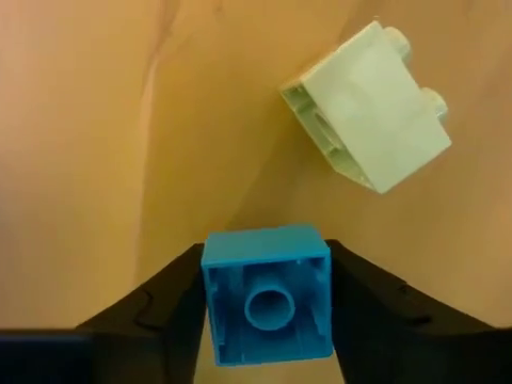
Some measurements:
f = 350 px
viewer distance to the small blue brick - 9.1 centimeters
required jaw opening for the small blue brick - 3.1 centimeters
